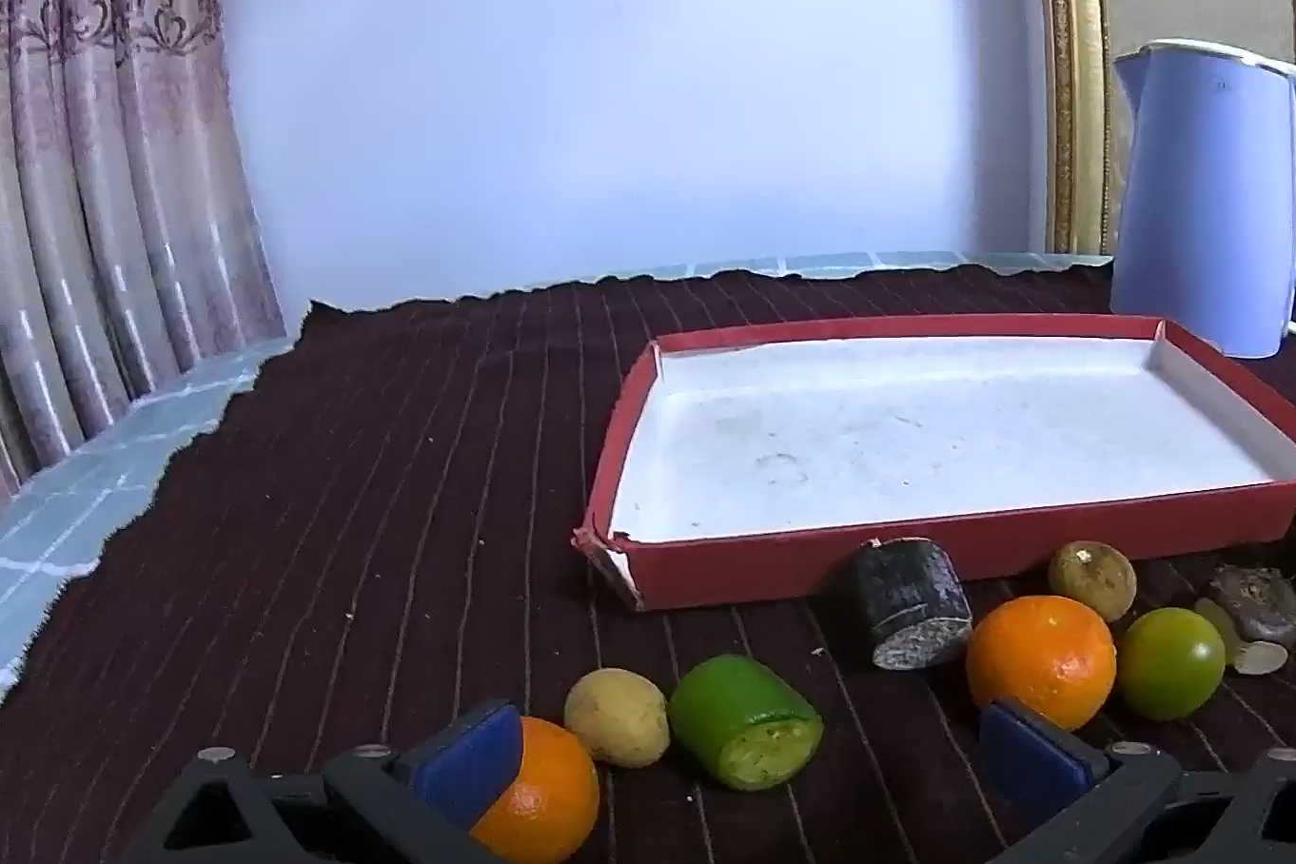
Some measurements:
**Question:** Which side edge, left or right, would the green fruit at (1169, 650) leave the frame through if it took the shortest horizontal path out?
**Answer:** right

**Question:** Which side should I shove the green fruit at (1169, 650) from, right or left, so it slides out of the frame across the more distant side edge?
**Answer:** right

